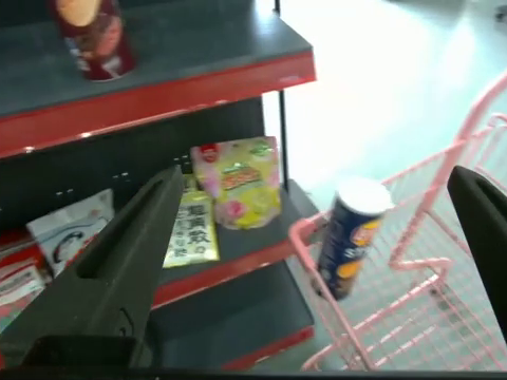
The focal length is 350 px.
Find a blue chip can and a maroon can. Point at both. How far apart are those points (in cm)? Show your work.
Blue chip can: pixel (362, 204), depth ≈ 43.0 cm
Maroon can: pixel (90, 17), depth ≈ 36.8 cm
Offset in the image plane ≈ 36.6 cm
Depth offset = 43.0 − 36.8 = 6.2 cm
Total distance = √(offset in the image plane² + depth offset²) = √(36.6² + 6.2²) = 37.1 cm
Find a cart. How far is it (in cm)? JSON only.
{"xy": [413, 322], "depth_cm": 110.0}
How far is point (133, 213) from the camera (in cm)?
9.6
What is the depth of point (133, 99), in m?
0.41
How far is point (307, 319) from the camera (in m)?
1.05
